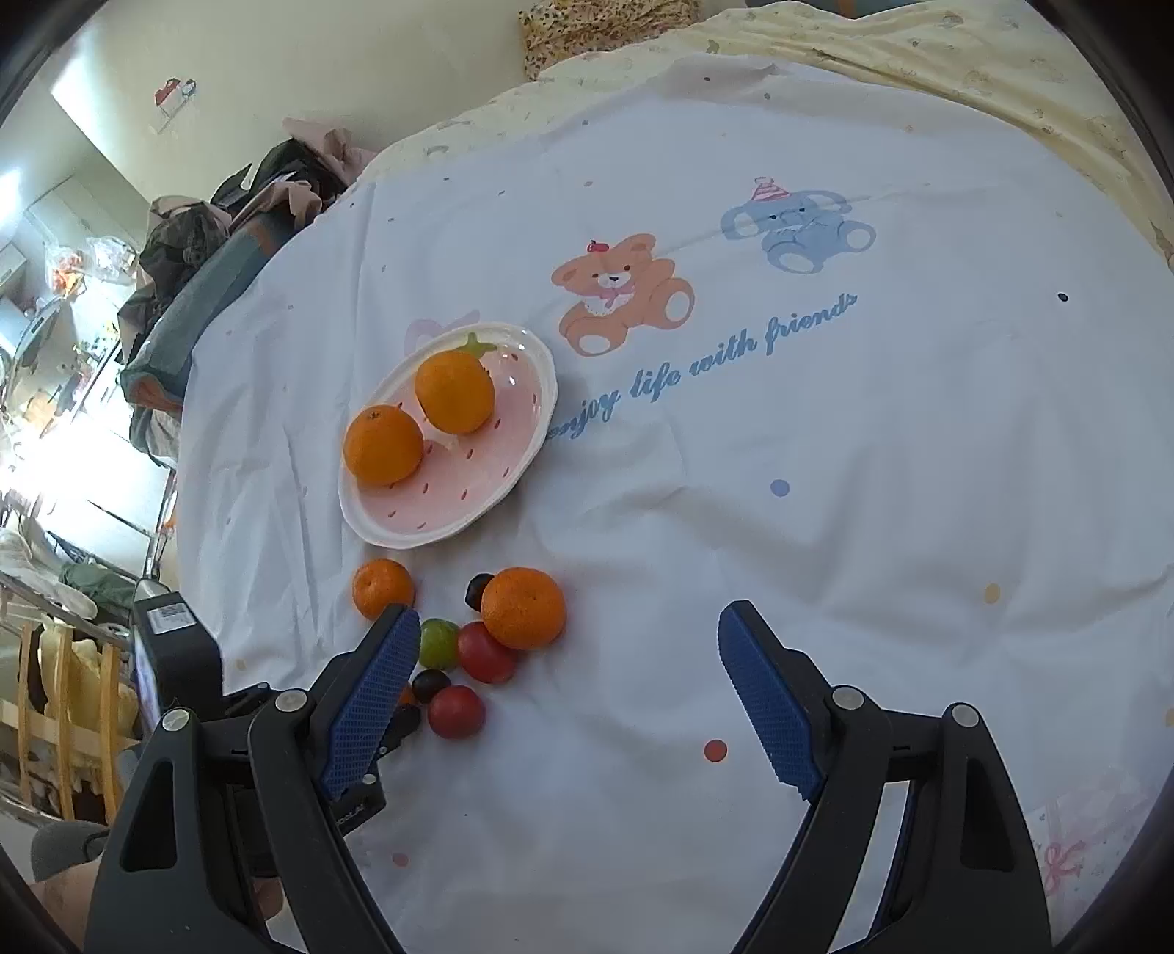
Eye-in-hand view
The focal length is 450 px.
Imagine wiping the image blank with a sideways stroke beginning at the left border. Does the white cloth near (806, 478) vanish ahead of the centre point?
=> No.
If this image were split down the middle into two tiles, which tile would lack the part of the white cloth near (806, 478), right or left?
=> Left.
